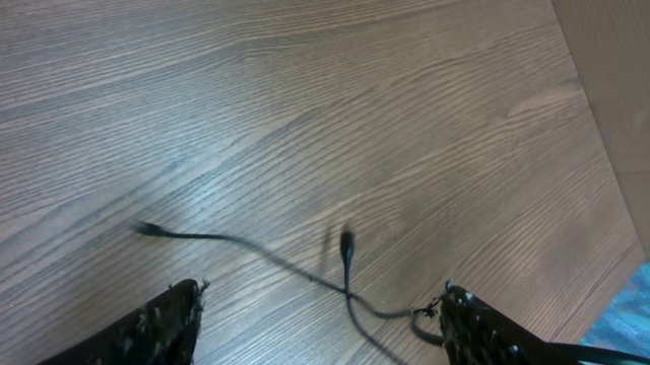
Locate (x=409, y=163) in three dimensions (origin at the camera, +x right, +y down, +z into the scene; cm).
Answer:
(11.9, -2.8, 46.9)

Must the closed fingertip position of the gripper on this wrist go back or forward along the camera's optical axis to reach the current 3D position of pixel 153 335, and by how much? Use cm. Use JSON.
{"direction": "back", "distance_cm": 2.4}

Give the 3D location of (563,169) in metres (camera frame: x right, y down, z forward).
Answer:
(0.453, -0.026, 0.625)

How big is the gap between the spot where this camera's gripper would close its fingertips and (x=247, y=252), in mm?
283

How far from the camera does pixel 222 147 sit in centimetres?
36.2

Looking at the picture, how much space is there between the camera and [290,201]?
0.389 m

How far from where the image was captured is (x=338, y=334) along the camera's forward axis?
396mm

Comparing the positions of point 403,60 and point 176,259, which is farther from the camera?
point 403,60

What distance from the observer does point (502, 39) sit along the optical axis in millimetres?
588

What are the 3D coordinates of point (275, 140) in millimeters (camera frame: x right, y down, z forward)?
(-59, -51, 388)

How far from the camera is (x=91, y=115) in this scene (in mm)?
313

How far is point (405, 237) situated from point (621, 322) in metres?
0.832

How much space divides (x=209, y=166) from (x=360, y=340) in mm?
275

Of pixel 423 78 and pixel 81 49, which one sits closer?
pixel 81 49

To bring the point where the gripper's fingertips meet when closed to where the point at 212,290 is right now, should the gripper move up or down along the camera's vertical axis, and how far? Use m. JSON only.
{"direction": "down", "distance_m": 0.078}

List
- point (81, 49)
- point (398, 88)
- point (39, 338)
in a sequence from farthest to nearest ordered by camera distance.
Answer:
point (398, 88) → point (81, 49) → point (39, 338)

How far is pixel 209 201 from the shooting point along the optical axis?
350mm

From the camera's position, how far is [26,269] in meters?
0.281

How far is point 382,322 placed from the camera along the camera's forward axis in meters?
0.423

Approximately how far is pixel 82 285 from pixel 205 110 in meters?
0.204

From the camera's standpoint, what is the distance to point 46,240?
288 millimetres

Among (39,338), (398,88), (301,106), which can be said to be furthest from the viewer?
(398,88)

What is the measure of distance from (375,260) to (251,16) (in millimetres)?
338

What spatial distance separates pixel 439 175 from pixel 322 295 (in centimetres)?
24.6

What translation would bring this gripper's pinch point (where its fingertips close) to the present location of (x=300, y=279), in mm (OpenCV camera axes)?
(-29, 78, 288)

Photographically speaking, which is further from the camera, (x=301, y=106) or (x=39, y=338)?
(x=301, y=106)

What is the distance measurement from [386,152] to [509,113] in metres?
0.279
